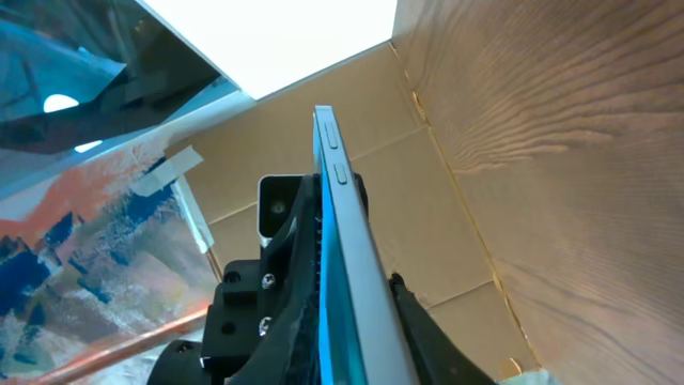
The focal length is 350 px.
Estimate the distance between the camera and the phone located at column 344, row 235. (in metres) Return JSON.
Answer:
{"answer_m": 0.092}
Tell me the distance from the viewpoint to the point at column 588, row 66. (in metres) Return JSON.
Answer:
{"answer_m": 0.267}
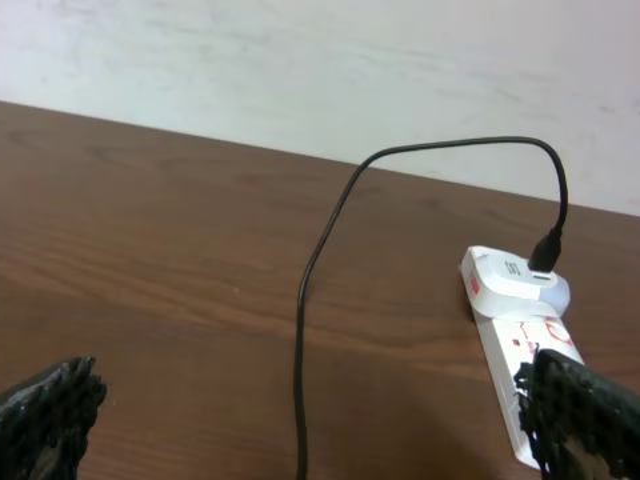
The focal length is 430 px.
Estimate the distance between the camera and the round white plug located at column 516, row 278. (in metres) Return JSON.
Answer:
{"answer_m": 0.322}
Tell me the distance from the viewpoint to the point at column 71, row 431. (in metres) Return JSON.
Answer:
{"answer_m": 0.079}
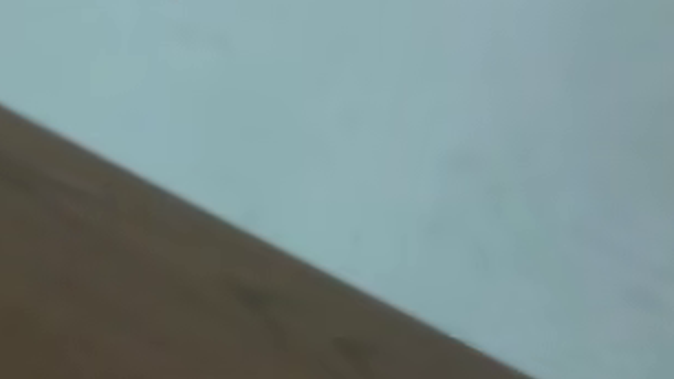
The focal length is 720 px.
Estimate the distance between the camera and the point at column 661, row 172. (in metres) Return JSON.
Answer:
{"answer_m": 0.593}
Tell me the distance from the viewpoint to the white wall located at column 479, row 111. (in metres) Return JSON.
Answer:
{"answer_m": 0.587}
